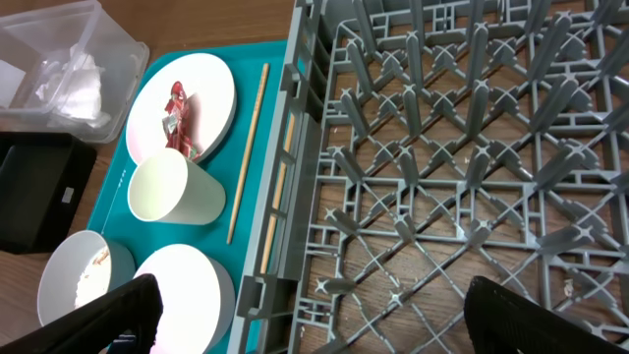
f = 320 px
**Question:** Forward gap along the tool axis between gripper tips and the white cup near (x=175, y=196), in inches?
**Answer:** approx. 8.2 inches

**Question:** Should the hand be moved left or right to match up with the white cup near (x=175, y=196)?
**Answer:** left

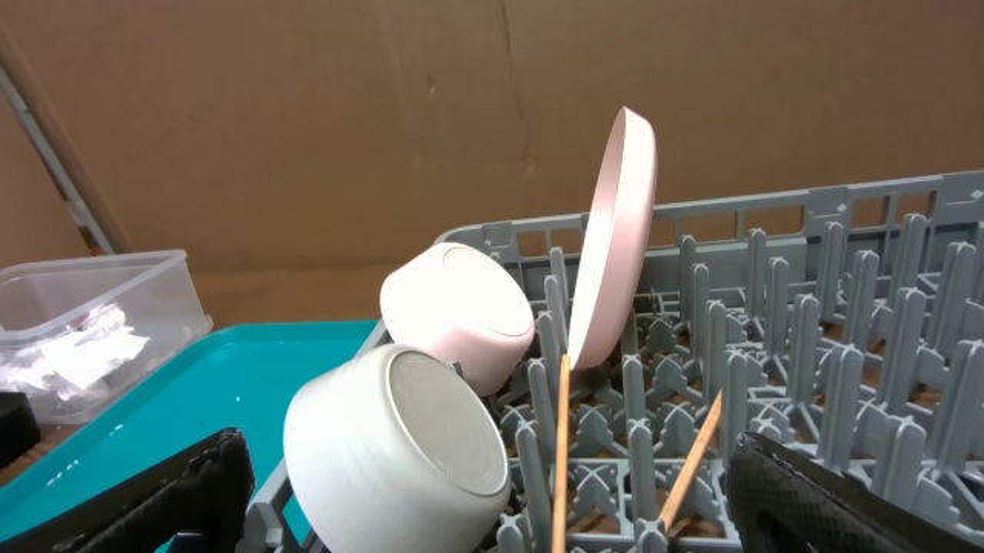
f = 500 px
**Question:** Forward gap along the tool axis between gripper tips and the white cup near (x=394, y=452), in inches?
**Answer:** approx. 3.1 inches

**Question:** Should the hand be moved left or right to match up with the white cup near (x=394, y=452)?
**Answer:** left

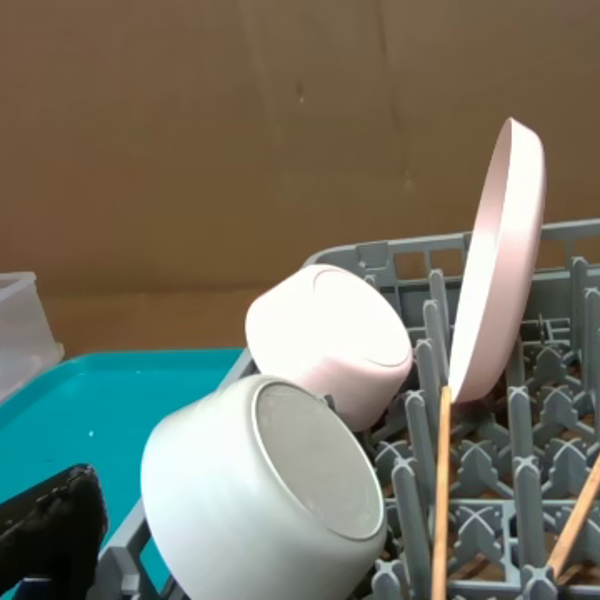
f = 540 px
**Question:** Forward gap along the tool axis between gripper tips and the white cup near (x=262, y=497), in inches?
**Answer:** approx. 3.0 inches

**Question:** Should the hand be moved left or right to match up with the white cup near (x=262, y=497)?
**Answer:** left

